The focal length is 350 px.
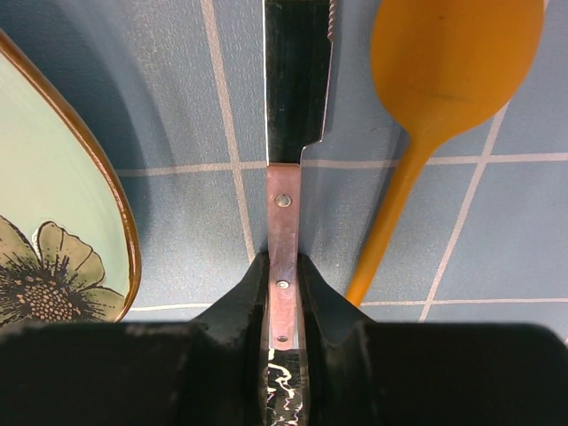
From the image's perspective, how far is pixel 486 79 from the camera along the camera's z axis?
8.8 centimetres

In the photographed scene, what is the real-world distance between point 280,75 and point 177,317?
0.138m

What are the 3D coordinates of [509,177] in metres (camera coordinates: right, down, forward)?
(0.077, -0.014, 0.119)

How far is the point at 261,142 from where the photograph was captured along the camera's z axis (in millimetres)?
111

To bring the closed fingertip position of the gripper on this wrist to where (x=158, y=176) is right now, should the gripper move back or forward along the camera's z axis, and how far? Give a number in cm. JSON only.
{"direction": "back", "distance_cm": 2.9}

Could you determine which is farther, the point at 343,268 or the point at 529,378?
the point at 343,268

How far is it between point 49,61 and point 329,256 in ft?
0.377

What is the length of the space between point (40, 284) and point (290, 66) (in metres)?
0.140

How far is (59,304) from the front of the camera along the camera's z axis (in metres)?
0.153

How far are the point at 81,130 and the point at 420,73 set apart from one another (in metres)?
0.085

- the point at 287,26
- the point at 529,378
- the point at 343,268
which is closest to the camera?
the point at 529,378

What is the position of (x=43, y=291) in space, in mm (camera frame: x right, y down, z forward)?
(-107, 33, 151)

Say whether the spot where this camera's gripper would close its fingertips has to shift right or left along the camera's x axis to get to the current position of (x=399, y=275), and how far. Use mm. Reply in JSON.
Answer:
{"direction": "right", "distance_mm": 52}

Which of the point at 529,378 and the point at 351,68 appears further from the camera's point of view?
the point at 351,68

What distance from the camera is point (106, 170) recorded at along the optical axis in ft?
0.304

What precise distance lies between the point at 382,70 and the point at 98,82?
0.260 feet

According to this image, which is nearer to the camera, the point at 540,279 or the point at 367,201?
the point at 367,201

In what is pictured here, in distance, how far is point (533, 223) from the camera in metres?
0.133

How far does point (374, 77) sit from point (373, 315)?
0.412ft

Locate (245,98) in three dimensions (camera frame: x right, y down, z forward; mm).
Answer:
(-12, -35, 102)

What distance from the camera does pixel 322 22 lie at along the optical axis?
8.6cm

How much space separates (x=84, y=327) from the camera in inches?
1.37

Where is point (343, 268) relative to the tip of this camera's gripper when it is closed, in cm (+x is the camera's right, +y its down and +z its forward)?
(2.6, 0.3, 0.2)

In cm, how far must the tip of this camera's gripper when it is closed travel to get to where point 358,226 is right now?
3.6

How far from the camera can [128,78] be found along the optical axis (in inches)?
3.86

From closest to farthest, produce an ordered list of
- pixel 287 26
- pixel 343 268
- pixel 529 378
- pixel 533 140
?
pixel 529 378
pixel 287 26
pixel 533 140
pixel 343 268

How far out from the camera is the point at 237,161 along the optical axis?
11.6 cm
